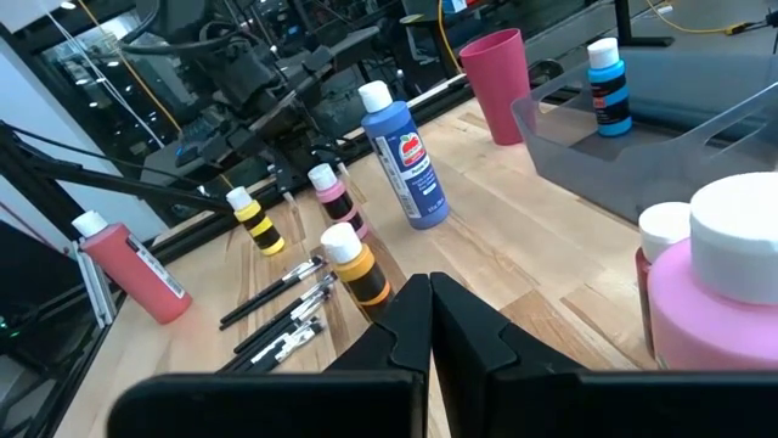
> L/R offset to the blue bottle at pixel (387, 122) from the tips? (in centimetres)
Should be 2 cm left.
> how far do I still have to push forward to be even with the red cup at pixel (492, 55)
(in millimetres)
The red cup at pixel (492, 55) is 404 mm ahead.
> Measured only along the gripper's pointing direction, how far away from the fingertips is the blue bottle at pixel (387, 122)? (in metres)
0.30 m or so.
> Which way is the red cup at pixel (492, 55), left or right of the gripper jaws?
Right!
